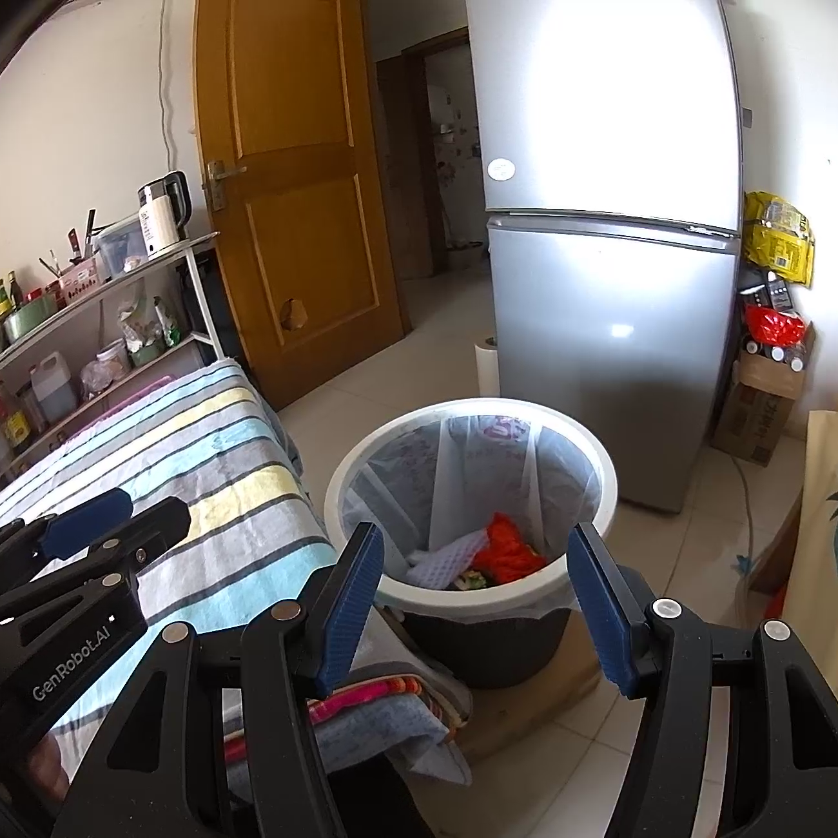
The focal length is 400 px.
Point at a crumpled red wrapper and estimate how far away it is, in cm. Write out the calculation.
Pixel: (508, 548)
Endpoints: (482, 573), (523, 537)
Span in pixels = sqrt((523 - 482)^2 + (573 - 537)^2) = 55 px
True span ≈ 5.5 cm
Depth = focal length * true span / span in pixels = 400 * 5.5 / 55 = 40.0 cm
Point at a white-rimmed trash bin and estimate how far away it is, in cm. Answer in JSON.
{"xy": [469, 410], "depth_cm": 42.1}
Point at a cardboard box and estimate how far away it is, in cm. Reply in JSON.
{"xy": [759, 407], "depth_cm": 84.3}
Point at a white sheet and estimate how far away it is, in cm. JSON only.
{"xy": [447, 558], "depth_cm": 40.7}
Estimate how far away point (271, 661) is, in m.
0.057
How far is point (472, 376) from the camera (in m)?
1.489
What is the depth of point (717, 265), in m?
0.496
